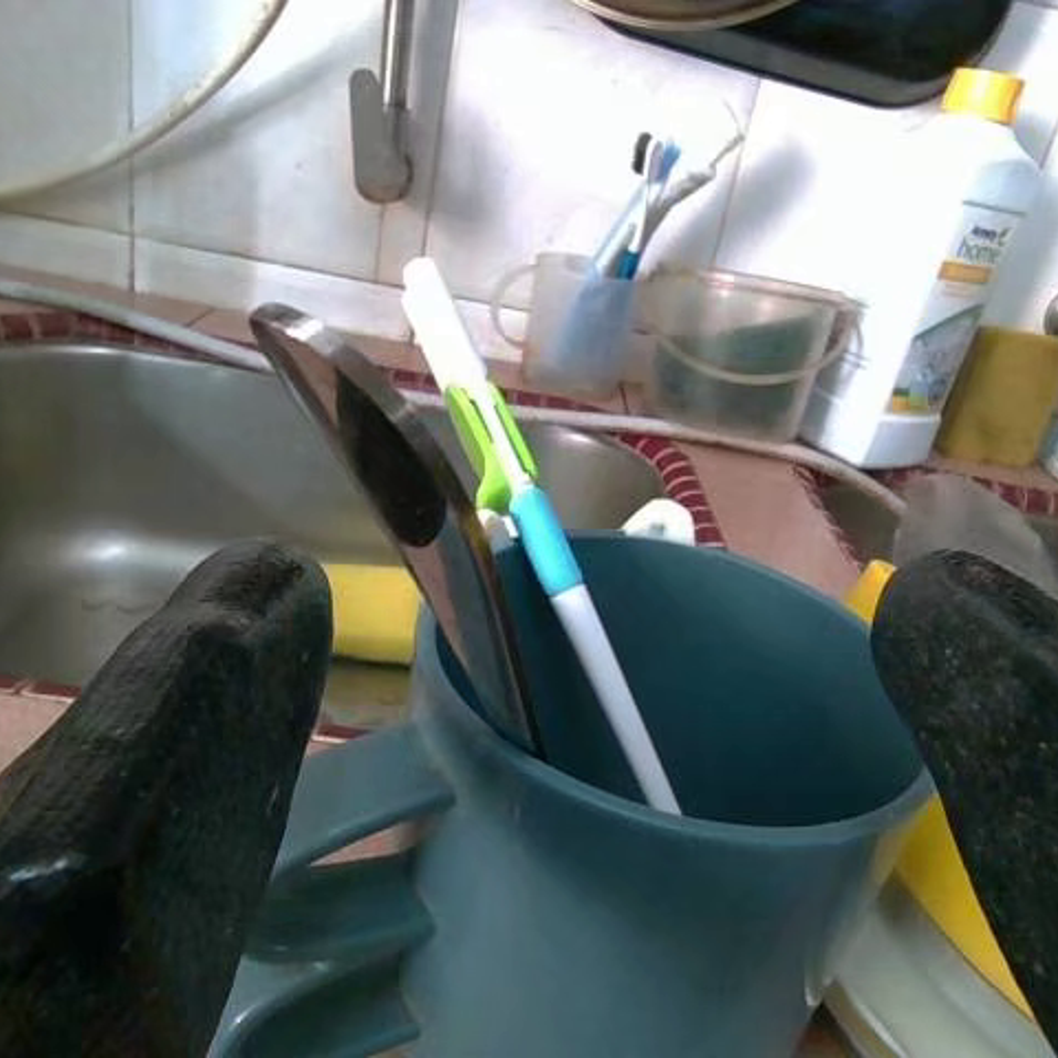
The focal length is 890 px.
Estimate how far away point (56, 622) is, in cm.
51.3
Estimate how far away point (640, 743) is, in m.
0.162
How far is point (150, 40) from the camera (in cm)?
52.6
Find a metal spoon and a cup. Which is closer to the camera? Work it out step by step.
Metal spoon: pixel (419, 501), depth ≈ 10.8 cm
Cup: pixel (571, 347), depth ≈ 54.5 cm
Comparison: 10.8 < 54.5
Answer: metal spoon
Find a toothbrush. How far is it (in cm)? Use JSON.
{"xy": [483, 419], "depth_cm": 15.9}
